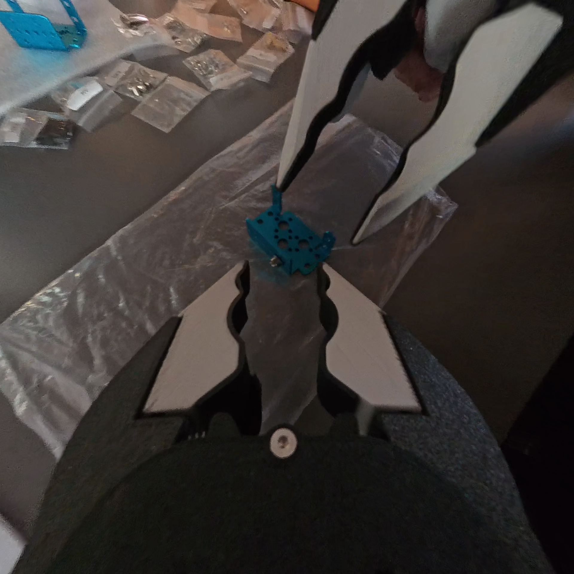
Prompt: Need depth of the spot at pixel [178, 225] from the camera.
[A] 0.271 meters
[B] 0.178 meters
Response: [B] 0.178 meters

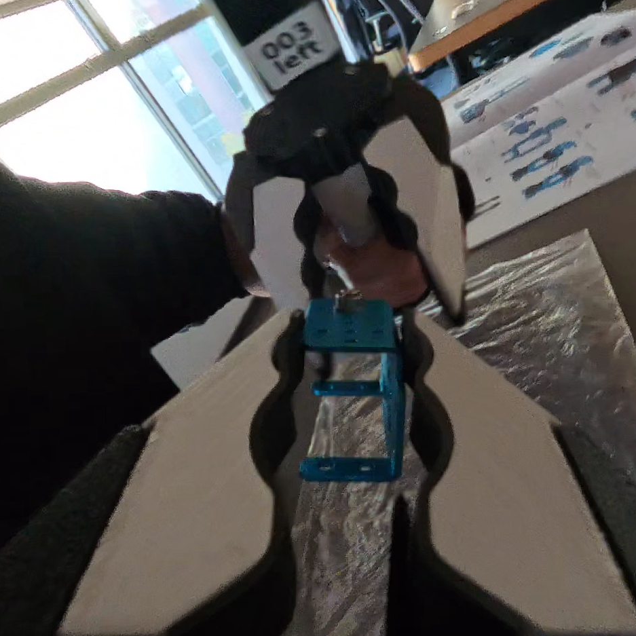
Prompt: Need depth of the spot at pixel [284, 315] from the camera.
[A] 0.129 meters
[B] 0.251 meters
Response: [A] 0.129 meters

